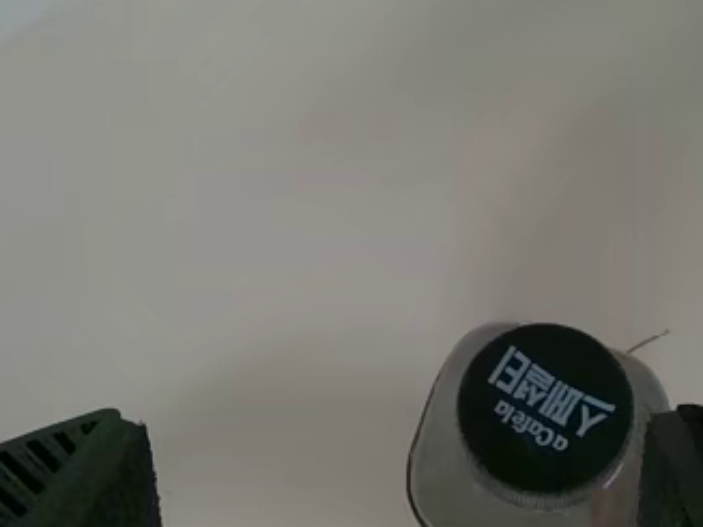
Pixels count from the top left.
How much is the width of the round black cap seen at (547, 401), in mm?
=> 38 millimeters
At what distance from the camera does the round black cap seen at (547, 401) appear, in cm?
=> 18.0 centimeters
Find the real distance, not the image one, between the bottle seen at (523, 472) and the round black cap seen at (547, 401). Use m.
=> 0.016 meters
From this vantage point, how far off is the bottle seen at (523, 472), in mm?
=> 177 millimeters
